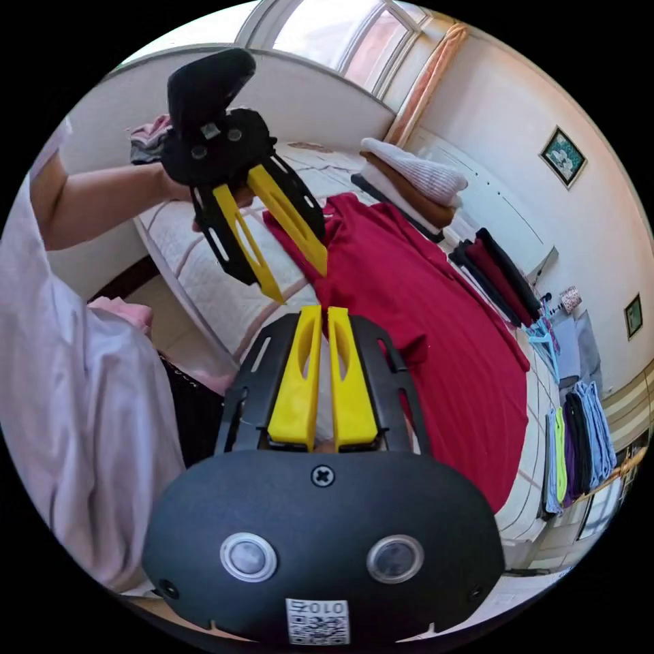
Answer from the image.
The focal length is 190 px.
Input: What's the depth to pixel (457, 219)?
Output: 96.8 cm
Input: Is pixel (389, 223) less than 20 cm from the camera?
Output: No
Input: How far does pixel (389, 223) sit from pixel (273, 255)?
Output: 32.7 cm
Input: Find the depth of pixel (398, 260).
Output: 36.2 cm
